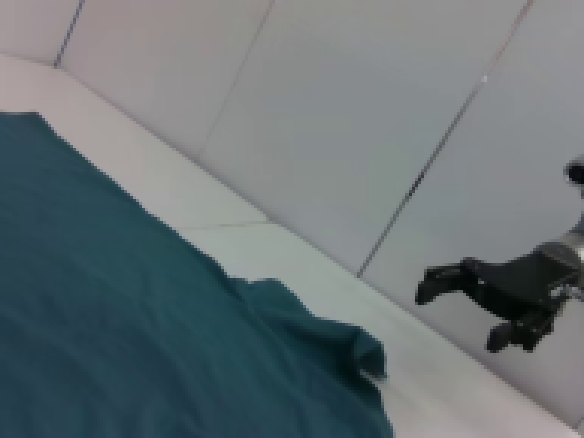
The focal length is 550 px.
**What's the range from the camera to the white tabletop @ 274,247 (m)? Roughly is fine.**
0.86

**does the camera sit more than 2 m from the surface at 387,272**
No

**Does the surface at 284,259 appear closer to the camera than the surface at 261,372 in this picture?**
No

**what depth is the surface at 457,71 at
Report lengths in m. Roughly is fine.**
0.85

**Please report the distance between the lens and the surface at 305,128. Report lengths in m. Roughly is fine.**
0.96

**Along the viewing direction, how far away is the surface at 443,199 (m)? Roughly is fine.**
0.87

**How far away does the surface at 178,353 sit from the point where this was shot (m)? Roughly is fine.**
0.48

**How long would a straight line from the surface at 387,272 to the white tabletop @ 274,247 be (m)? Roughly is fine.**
0.20

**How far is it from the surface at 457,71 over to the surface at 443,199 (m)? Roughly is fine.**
0.20

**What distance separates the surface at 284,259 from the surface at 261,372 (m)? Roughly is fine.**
0.33

